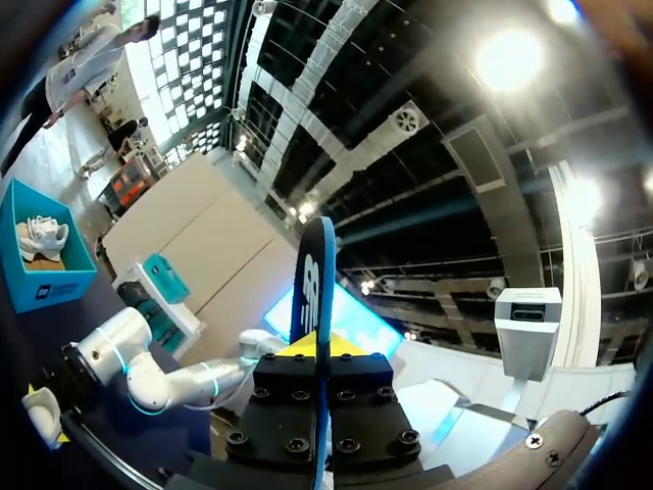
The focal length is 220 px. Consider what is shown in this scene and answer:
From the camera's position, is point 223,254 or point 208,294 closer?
point 208,294

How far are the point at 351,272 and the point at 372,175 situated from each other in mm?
3946

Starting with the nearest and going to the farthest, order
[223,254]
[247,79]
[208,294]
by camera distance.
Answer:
[208,294], [223,254], [247,79]

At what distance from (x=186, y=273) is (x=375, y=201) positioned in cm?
454.1

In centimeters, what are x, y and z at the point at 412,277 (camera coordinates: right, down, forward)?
(254.7, 78.2, 586.1)

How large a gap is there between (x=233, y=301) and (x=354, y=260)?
5.734 metres

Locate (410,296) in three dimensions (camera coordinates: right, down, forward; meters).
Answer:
(2.745, 1.482, 6.410)

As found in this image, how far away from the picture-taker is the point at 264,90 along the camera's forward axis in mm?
4581

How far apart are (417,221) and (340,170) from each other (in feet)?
7.424

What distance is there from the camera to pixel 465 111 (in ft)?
7.721

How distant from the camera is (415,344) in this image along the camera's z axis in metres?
3.040

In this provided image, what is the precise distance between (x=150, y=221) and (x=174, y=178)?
57.2 centimetres

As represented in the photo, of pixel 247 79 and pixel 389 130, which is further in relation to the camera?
pixel 247 79

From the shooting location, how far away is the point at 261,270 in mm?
2041

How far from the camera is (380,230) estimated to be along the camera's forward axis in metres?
5.677

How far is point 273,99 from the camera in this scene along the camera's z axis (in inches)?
187.46

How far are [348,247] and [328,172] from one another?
2.631 metres

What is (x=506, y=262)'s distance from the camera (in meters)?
3.441

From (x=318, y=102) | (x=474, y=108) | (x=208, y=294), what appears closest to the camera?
(x=208, y=294)

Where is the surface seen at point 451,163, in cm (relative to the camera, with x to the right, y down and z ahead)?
(235.0, -159.9, 327.5)

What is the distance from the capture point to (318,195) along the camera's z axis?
635.0 cm

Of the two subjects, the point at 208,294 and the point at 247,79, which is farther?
the point at 247,79

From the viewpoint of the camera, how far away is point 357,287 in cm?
797.2
